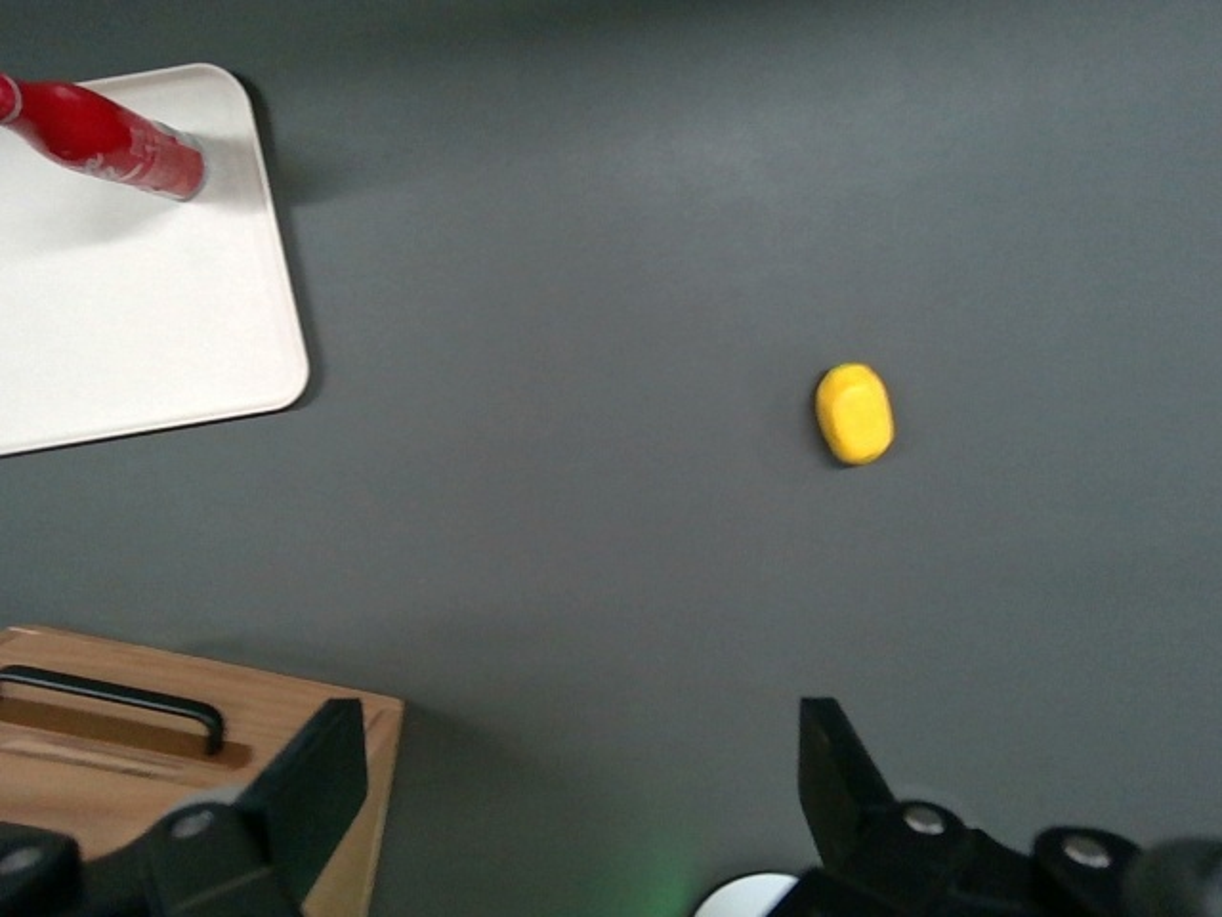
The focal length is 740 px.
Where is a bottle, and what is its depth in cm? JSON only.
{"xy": [73, 125], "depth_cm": 44.9}
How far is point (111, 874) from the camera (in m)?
0.095
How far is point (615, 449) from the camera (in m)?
0.619
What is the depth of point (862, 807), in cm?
10.3
